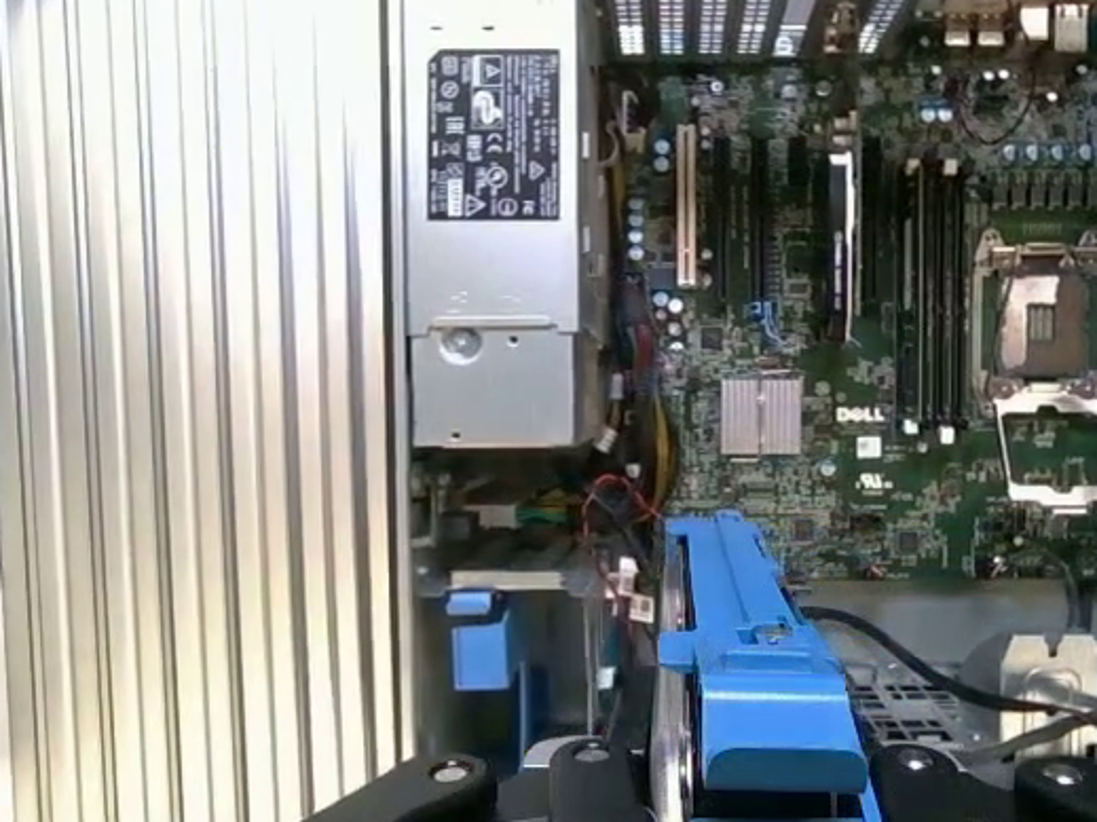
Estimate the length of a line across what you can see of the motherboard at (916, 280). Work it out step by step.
Physical span ≈ 29.0 cm
Edges: (915, 51), (918, 575)
Span in pixels = √((918 − 915)² + (575 − 51)²) = 524 px
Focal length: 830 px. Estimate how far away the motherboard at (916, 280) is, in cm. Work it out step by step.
Distance = focal length × physical span / span in pixels = 830 × 29.0 / 524 = 45.9 cm
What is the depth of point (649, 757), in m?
0.108
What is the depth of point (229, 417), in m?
0.487
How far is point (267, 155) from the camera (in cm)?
47.7
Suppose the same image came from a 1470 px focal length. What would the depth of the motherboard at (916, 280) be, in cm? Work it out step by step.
Distance = focal length × physical span / span in pixels = 1470 × 29.0 / 524 = 81.4 cm
